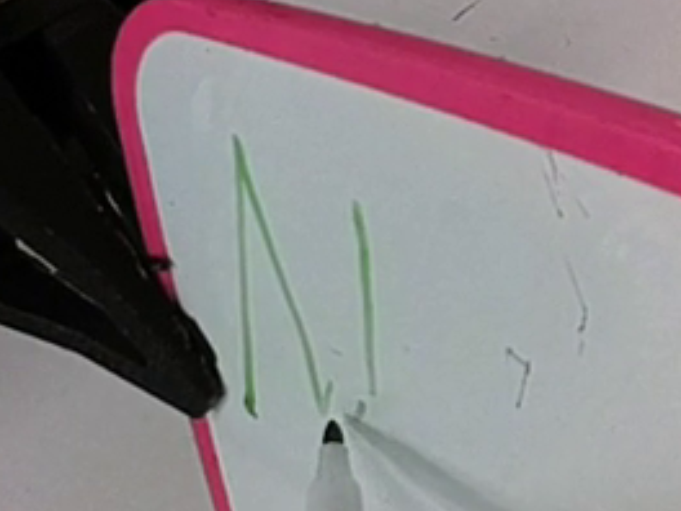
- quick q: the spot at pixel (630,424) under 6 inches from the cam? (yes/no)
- yes
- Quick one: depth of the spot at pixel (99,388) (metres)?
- I'd estimate 0.463 metres.
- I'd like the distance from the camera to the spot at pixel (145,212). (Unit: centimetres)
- Approximately 15.9 centimetres.
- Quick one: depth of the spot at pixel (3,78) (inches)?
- 6.2 inches from the camera.
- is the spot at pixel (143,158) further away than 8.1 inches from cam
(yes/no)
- no
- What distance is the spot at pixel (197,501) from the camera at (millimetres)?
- I'd estimate 399 millimetres.
